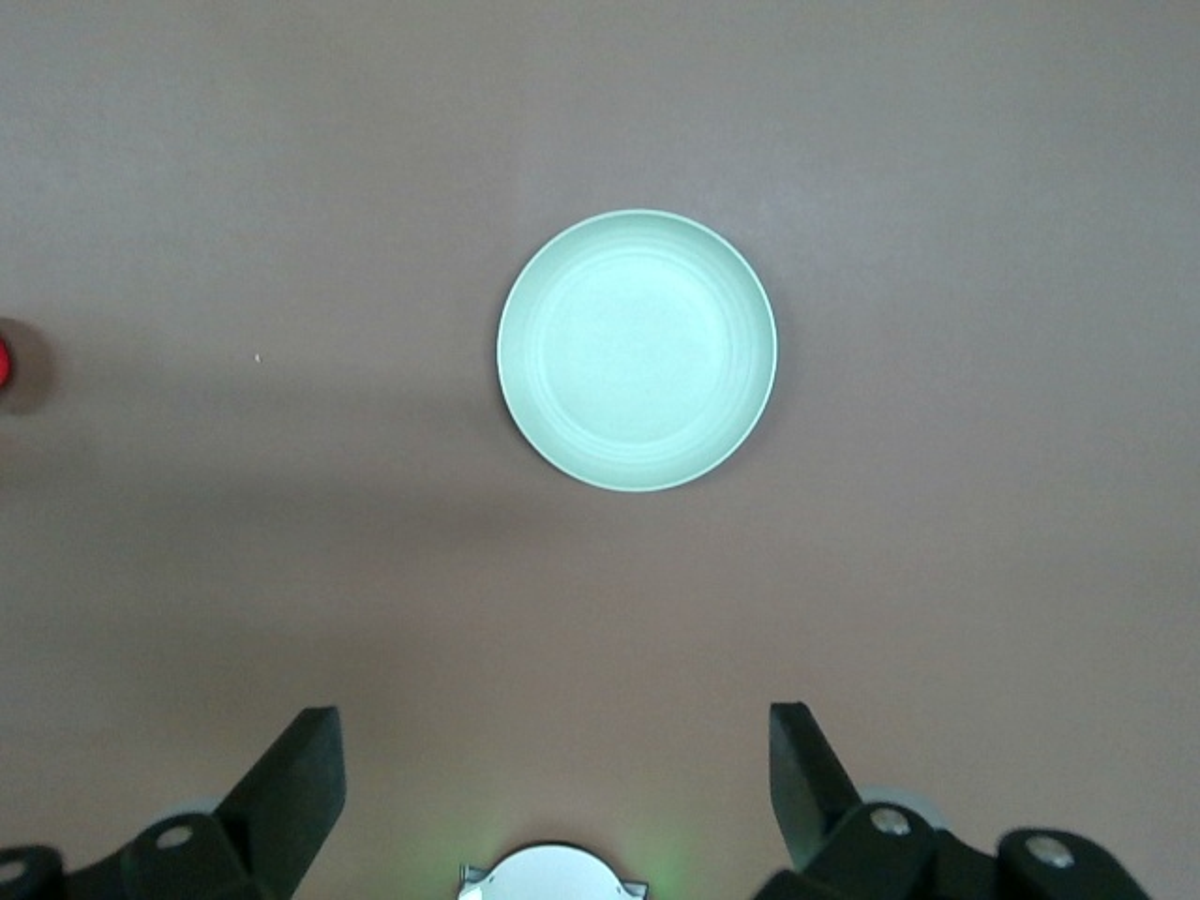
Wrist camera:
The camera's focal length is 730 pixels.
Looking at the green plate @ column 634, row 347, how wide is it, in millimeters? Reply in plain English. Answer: From the image, the width of the green plate @ column 634, row 347 is estimated at 225mm.
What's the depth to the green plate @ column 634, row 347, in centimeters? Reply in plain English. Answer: From where the picture was taken, the green plate @ column 634, row 347 is about 59.9cm away.
